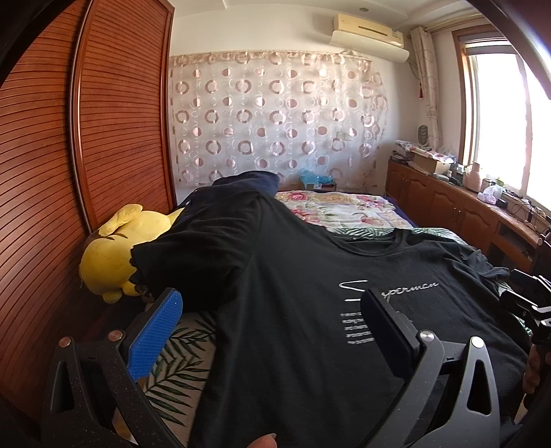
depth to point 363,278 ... 0.300 m
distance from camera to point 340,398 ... 0.147 m
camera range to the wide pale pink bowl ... Wide pale pink bowl not visible
